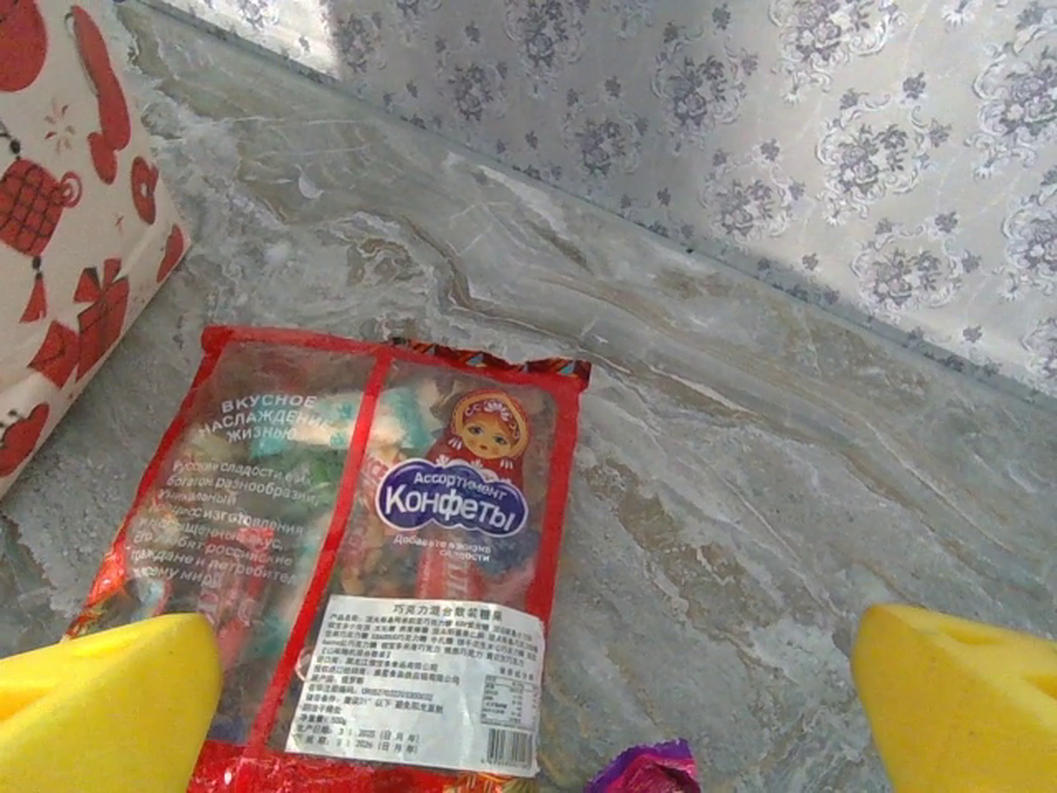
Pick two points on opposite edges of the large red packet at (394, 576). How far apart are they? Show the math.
Real span ≈ 19.1 cm
Opposite edges: (115, 540), (552, 597)
Span in pixels = √((552 - 115)² + (597 - 540)²) = 441 px
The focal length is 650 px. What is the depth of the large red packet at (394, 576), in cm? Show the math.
Distance = focal length × real span / span in pixels = 650 × 19.1 / 441 = 28.2 cm
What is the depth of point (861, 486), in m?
0.371
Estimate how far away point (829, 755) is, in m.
0.286
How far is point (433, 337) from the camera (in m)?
0.404
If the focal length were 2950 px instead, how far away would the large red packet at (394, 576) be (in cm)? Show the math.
Distance = focal length × real span / span in pixels = 2950 × 19.1 / 441 = 127.8 cm
